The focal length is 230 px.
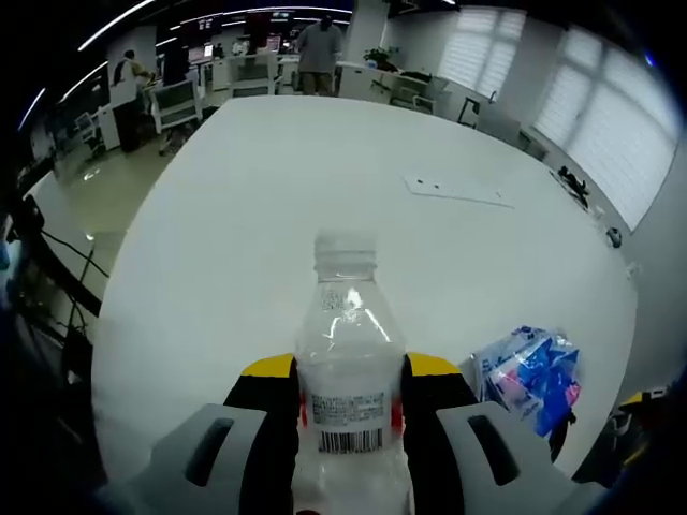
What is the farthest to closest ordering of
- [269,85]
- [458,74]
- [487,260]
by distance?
[458,74] > [269,85] > [487,260]

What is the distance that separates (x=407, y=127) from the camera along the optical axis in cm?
58.7

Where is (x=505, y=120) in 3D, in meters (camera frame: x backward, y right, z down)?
(-1.196, 1.156, -1.022)

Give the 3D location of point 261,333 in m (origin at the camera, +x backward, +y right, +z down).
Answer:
(-0.189, -0.082, 0.070)

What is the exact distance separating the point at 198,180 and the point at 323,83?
8.574 ft

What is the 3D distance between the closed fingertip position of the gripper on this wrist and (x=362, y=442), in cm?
6.1

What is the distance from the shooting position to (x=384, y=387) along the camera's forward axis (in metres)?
0.080

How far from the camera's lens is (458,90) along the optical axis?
2.720 metres

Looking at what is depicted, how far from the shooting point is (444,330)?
220mm

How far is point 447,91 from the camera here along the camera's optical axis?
2193mm

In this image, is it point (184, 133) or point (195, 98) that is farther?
point (184, 133)

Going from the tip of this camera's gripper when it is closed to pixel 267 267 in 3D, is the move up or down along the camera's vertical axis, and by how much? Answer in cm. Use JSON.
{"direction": "up", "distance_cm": 3.9}

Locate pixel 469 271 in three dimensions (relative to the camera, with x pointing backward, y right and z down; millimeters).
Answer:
(-276, 158, 20)

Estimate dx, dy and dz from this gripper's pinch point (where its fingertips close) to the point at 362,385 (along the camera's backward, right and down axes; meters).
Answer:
(0.047, 0.007, -0.001)

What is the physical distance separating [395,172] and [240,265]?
0.308 metres

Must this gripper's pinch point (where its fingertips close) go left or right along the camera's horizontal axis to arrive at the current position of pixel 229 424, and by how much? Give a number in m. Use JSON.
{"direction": "left", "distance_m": 0.035}

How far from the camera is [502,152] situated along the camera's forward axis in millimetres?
715

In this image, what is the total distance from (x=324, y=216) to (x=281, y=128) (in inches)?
12.48

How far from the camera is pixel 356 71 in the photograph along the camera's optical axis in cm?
216.7

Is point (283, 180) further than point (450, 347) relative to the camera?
Yes

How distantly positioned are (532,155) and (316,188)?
2.252 metres

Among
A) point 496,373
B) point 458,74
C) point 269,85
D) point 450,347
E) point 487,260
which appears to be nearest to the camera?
point 496,373

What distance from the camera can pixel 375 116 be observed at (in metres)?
0.598

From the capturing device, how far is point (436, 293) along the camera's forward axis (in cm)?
24.8

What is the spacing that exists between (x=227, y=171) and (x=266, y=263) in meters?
0.212

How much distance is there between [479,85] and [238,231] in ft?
12.703

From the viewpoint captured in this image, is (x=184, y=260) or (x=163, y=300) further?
(x=184, y=260)
